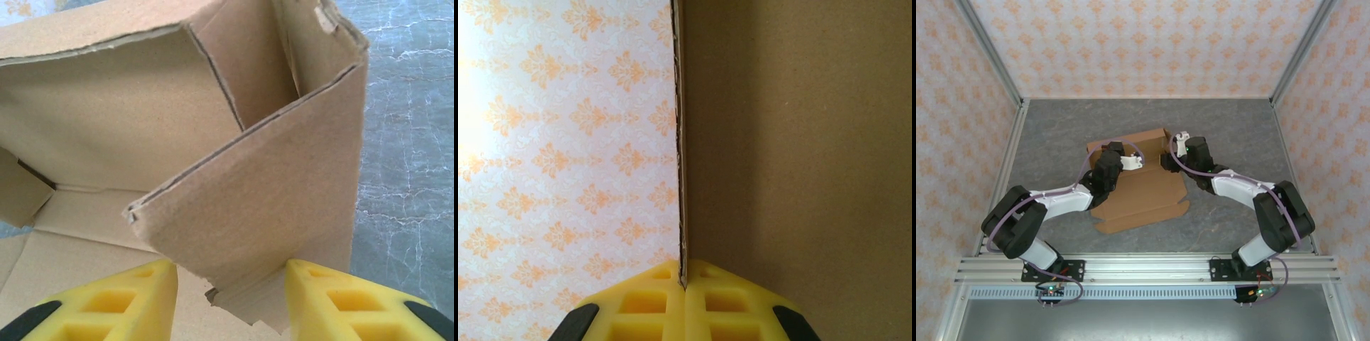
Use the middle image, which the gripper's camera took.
Is the patterned enclosure wall seen at column 564, row 142 farther from the camera than the spot at column 658, row 232, or is it the other way around?
the spot at column 658, row 232
Along the viewing direction, how far away is the spot at column 647, row 93 in centimeters?
45.3 centimetres
How far from the camera would you say the spot at column 619, row 280 is in centimeters?
55.8 centimetres
Please tell me the depth of the spot at column 538, row 274 as seen from the camera. (in centimeters)
51.5 centimetres
